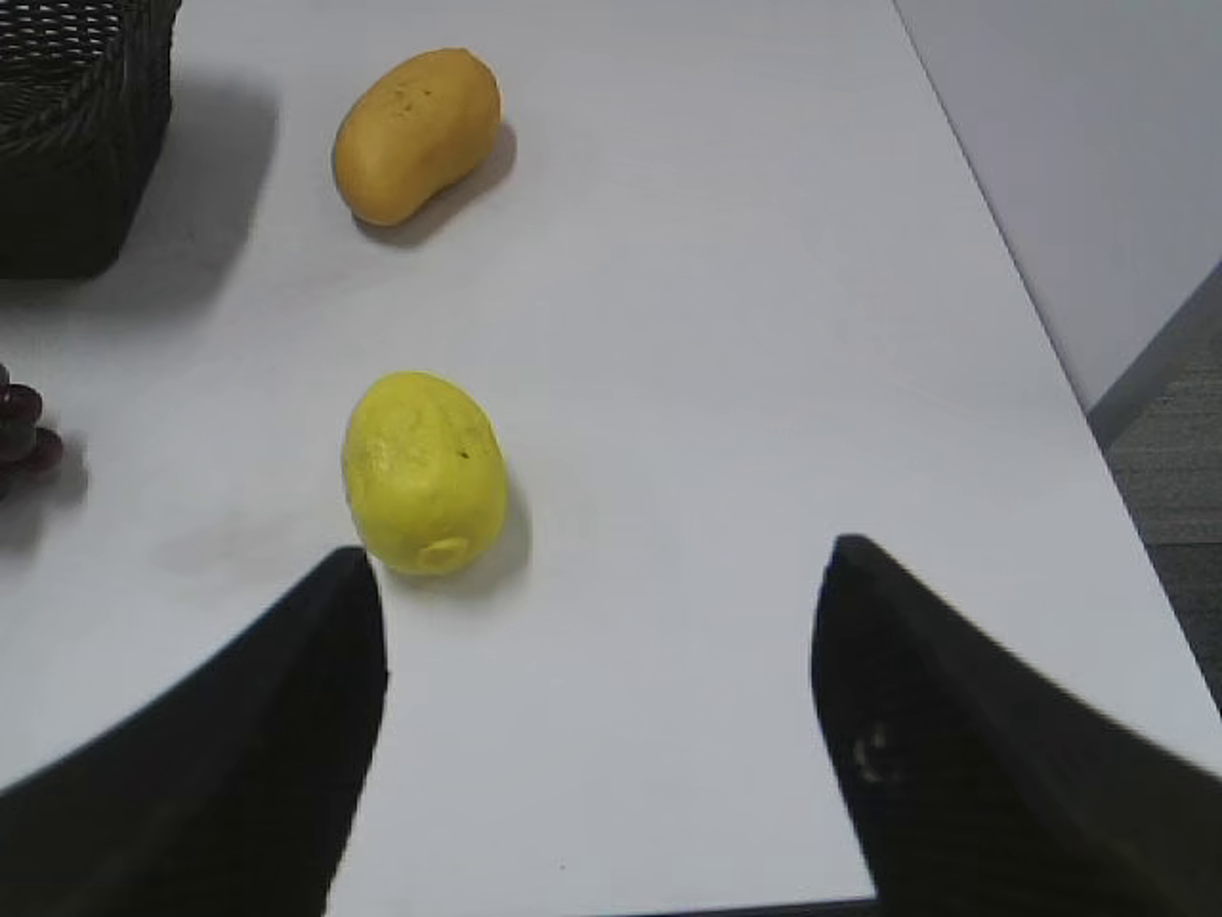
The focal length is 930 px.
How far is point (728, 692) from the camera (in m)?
0.338
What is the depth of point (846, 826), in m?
0.313
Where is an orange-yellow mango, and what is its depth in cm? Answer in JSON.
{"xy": [417, 136], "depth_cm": 46.3}
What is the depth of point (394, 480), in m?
0.316
